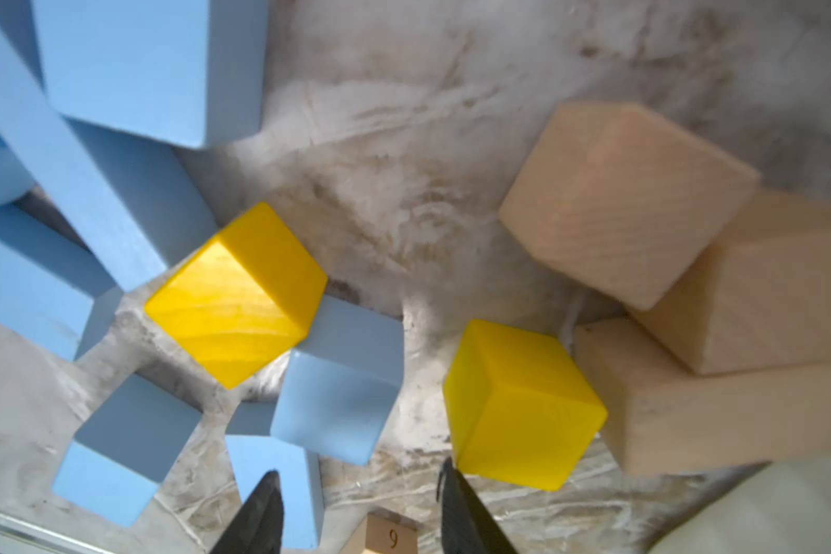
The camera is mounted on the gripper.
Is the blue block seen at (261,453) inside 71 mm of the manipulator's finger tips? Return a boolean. True
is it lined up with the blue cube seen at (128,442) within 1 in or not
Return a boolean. False
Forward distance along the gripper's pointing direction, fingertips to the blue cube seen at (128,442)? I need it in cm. Roughly 1.9 cm.
